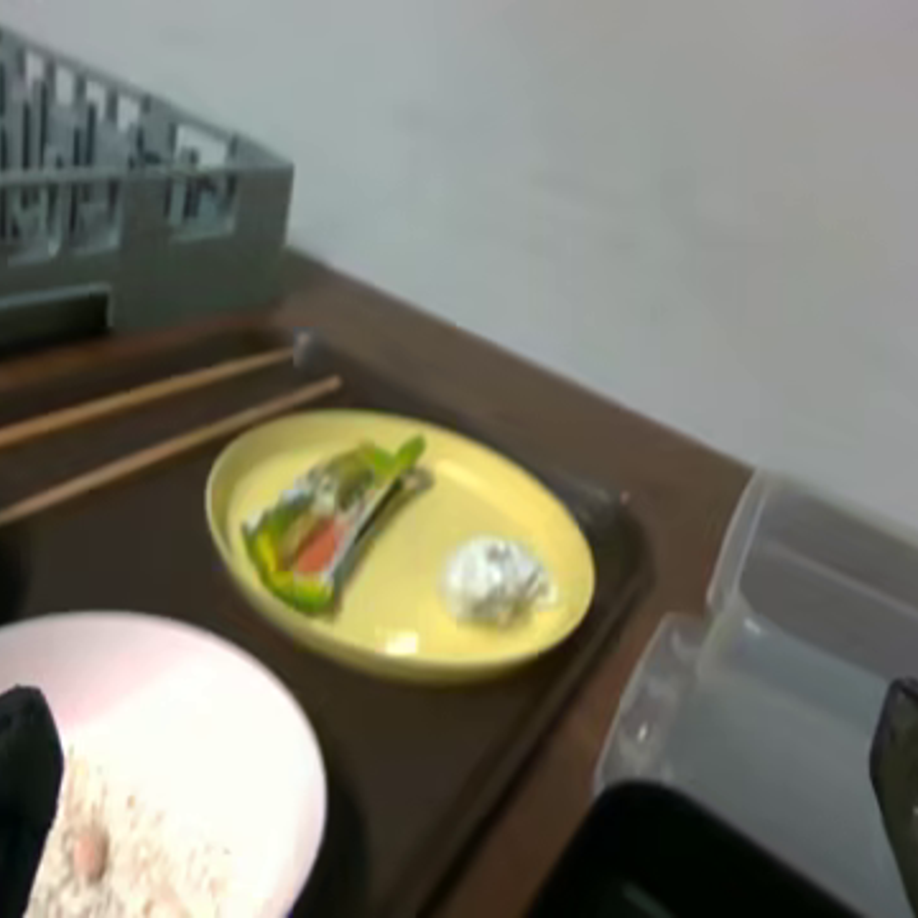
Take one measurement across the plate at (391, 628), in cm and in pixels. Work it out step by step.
Physical span ≈ 18.1 cm
Edges: (209, 477), (581, 616)
Span in pixels = √((581 − 209)² + (616 − 477)²) = 397 px
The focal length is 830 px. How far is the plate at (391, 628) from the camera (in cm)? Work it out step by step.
Depth = focal length × physical span ÷ span in pixels = 830 × 18.1 ÷ 397 = 37.8 cm
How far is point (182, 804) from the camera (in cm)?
24.6
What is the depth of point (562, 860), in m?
0.24
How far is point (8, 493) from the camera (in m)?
0.36
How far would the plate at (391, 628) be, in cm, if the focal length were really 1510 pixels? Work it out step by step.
Depth = focal length × physical span ÷ span in pixels = 1510 × 18.1 ÷ 397 = 68.8 cm
